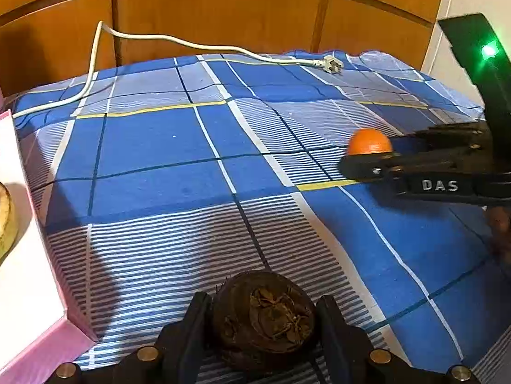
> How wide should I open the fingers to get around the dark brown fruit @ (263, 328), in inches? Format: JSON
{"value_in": 1.6}
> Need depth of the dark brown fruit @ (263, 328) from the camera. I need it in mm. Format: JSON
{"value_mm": 96}
